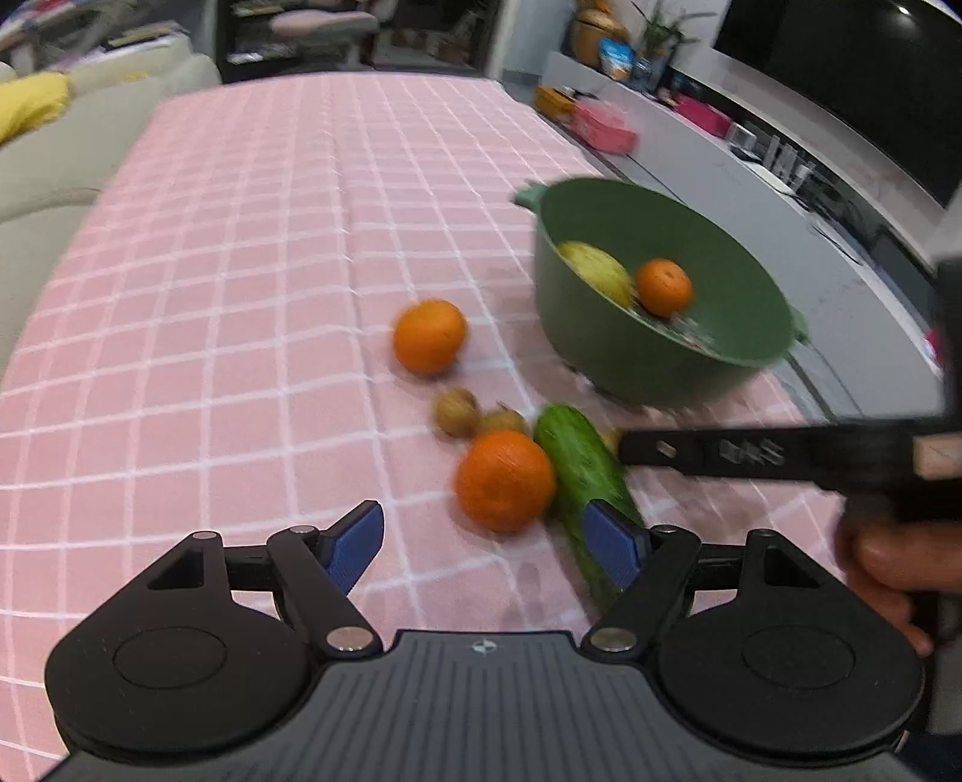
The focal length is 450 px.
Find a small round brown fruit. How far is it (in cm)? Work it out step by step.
Location: (456, 408)
Endpoints: (456, 387), (456, 437)
Size in the image = 437 − 387 = 50 px
Actual size ≈ 2.6 cm
Depth = focal length × actual size ÷ size in the image = 450 × 2.6 ÷ 50 = 23.4 cm
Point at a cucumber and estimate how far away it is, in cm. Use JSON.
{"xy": [589, 471], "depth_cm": 20.7}
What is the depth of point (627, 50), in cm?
173.0
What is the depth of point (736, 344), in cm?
31.4
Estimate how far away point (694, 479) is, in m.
0.26
